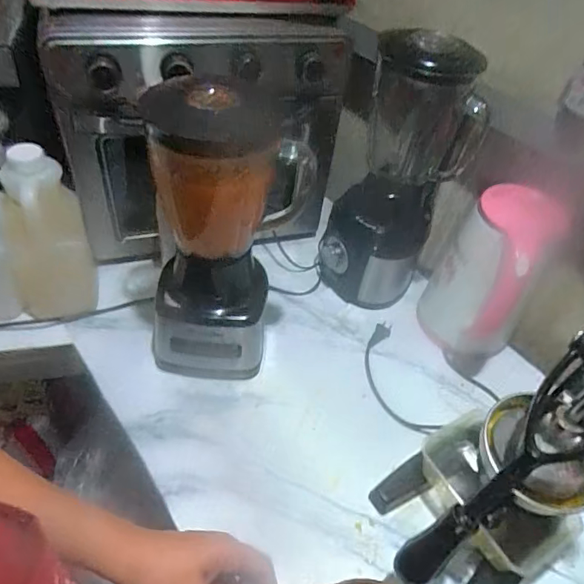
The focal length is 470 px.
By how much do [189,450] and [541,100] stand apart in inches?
27.16

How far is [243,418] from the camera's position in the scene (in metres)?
0.680

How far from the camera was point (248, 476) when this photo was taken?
0.617 metres

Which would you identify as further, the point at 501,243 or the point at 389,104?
the point at 389,104

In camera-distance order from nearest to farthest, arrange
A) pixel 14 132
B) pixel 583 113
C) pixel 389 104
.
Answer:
1. pixel 583 113
2. pixel 14 132
3. pixel 389 104

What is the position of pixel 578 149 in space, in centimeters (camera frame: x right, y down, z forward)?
(38.5, -19.2, 63.5)

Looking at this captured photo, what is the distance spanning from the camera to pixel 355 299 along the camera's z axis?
843 mm

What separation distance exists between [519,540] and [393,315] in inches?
15.13

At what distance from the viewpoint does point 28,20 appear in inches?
23.89

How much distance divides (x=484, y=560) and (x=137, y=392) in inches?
19.83

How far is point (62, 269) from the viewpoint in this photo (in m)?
0.717

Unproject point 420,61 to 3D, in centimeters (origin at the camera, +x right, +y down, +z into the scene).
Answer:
(16.0, -28.7, 58.9)

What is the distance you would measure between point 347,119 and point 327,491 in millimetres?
637

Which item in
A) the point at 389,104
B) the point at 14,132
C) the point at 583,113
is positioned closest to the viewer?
the point at 583,113

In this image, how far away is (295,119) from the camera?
810mm

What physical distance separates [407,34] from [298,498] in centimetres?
60.7

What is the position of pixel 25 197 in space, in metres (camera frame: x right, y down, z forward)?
(-0.348, -0.124, 0.618)

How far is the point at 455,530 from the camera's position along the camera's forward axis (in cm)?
44.6

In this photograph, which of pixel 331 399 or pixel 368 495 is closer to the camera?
pixel 368 495

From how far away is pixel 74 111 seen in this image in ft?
2.143

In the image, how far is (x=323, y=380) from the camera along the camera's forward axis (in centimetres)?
73.9

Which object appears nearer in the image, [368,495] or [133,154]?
[368,495]

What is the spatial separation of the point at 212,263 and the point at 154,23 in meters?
0.323
